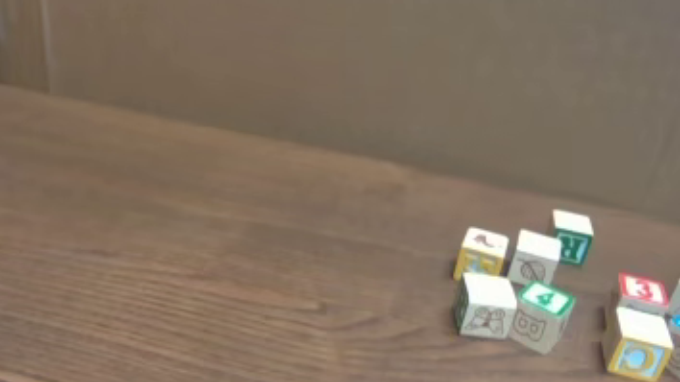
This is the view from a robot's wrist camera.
Question: which one closer to camera, point 607,66 or point 348,359?
Answer: point 348,359

Question: How much distance lies between point 348,359 and point 627,41, point to point? A rough figure will do.
Answer: 39 cm

Question: Is point 627,41 out past 40 cm from the camera? Reply YES or NO.
Answer: YES

Question: Looking at this photo, is point 650,235 or point 525,356 farther from where the picture was taken?
Answer: point 650,235

Question: How far is point 663,125 from where the picture was taken? A rough figure will do.
Answer: 57 cm

Question: please estimate depth for point 200,192
A rough figure will do.
Answer: 53 cm

Question: Length of the straight line joining point 663,125 and point 607,66? A rough figure will do.
Answer: 8 cm

